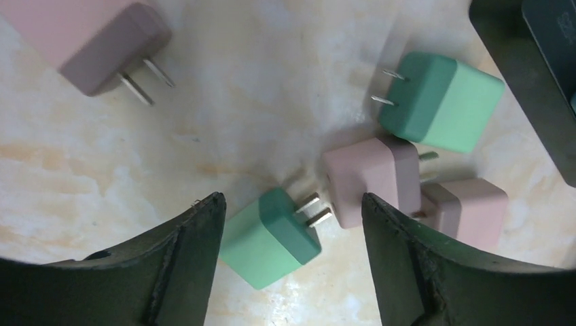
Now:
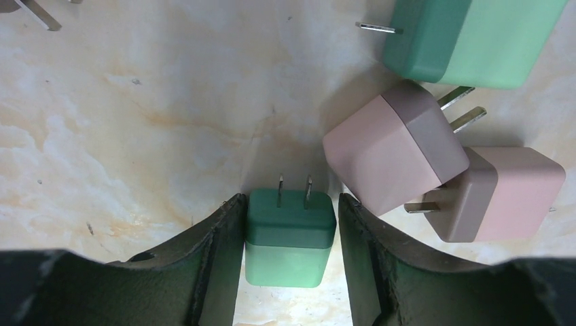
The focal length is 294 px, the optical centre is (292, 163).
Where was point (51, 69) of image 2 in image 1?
[127, 130]
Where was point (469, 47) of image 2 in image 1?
[444, 120]
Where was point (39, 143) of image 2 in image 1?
[102, 190]
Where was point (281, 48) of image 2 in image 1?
[310, 116]
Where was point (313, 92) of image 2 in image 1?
[331, 146]
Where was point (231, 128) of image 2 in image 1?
[267, 174]
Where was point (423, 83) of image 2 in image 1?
[410, 141]
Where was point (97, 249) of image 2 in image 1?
hidden
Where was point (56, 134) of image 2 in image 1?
[119, 182]
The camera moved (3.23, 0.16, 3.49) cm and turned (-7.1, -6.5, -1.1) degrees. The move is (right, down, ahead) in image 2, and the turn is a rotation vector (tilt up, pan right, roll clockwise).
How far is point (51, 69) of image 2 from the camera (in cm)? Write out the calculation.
Match in image 1: (127, 130)
Lens distortion: small
Corrected for the turn = (127, 130) rotated by (7.1, 6.5, 1.1) degrees = (166, 92)
Disparity in x = 166 − 51 = 115 px
Pixels from centre = 166 − 292 = -126 px
Depth = (focal length × move right − pixels from centre × move ahead) ÷ disparity = (294 × 3.23 − (-126) × 3.49) ÷ 115 = (949.62 − (-439.74)) ÷ 115 = 1389.36 ÷ 115 = 12.1 cm
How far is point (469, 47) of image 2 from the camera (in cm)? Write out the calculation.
Match in image 1: (444, 120)
Lens distortion: small
Corrected for the turn = (444, 120) rotated by (7.1, 6.5, 1.1) degrees = (495, 81)
Disparity in y = 81 − 47 = 34 px
Pixels from centre = 81 − 163 = -82 px
Depth = (focal length × move down − pixels from centre × move ahead) ÷ disparity = (294 × 0.16 − (-82) × 3.49) ÷ 34 = (47.04 − (-286.18)) ÷ 34 = 333.22 ÷ 34 = 9.8 cm
